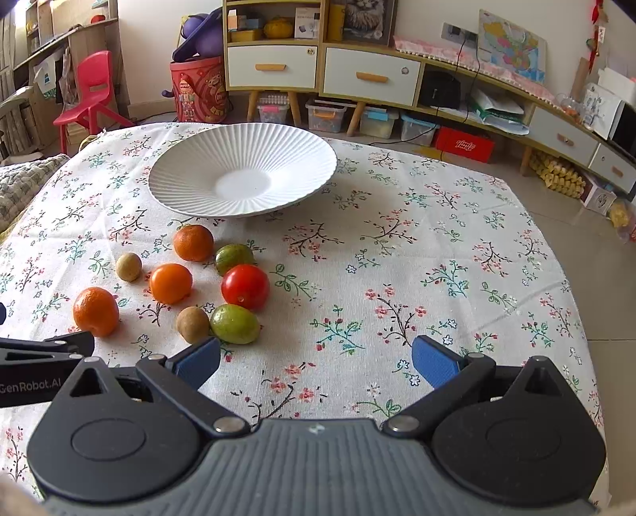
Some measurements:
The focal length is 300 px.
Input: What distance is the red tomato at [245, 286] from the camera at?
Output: 21.0 centimetres.
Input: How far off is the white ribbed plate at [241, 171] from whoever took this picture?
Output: 34.9 centimetres.
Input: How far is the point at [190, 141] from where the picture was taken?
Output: 34.0 centimetres.
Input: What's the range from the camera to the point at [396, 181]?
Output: 38.0 centimetres.
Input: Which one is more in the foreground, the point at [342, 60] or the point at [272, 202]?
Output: The point at [272, 202].
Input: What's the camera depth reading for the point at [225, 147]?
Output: 35.8 centimetres.
